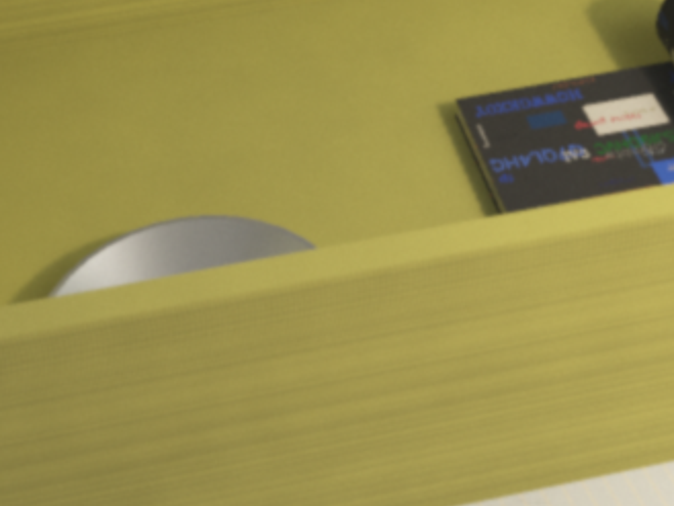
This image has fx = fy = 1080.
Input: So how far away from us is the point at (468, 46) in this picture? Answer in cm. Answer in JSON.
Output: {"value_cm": 69.9}
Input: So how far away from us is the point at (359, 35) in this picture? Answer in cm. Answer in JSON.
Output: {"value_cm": 71.0}
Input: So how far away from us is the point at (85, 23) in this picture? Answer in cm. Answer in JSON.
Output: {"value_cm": 70.9}
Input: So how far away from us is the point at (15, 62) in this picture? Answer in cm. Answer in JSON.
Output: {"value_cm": 70.5}
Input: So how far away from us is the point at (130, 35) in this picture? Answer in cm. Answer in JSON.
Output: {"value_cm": 72.0}
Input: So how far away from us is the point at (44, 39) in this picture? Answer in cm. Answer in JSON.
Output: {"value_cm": 71.2}
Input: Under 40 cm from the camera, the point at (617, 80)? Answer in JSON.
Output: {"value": false}
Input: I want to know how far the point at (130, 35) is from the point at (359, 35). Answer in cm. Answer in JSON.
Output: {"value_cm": 15.0}
